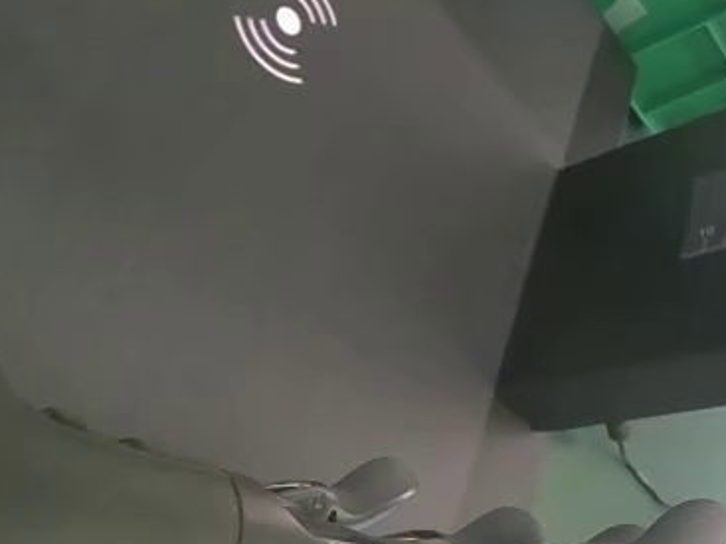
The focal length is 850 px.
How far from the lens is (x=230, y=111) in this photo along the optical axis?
0.328m

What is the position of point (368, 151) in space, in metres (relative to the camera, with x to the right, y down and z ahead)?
(0.004, -0.051, 0.371)

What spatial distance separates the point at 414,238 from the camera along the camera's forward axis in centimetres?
37.6

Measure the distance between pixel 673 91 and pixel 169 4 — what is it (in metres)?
0.377

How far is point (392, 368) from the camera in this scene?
0.347m

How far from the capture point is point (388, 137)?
1.251 ft

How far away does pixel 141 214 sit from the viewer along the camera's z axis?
0.292 metres

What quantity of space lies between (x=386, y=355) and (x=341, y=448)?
4.6 centimetres

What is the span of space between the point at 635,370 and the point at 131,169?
0.200 m

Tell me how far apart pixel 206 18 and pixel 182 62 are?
0.024 meters

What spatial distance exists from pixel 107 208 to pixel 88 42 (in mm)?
56

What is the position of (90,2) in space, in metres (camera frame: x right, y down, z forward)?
(-0.086, -0.087, 0.299)

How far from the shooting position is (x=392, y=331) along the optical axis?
0.352 m

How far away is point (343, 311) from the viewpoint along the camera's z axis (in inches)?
13.31

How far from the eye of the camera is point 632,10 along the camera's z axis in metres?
0.545

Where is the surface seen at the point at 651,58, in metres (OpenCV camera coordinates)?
(0.196, -0.145, 0.560)

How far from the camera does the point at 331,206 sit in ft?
1.143

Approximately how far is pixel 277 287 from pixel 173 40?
0.307 feet
